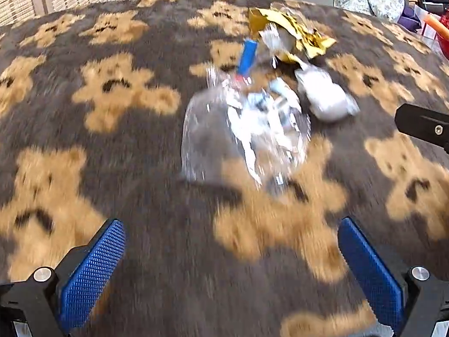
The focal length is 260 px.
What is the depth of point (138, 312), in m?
0.122
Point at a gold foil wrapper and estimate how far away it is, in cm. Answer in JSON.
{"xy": [295, 31], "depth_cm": 26.3}
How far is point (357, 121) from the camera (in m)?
0.244
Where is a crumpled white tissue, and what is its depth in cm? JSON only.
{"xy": [324, 96], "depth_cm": 21.8}
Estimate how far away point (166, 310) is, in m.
0.125
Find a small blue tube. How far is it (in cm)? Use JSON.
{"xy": [246, 55], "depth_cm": 25.9}
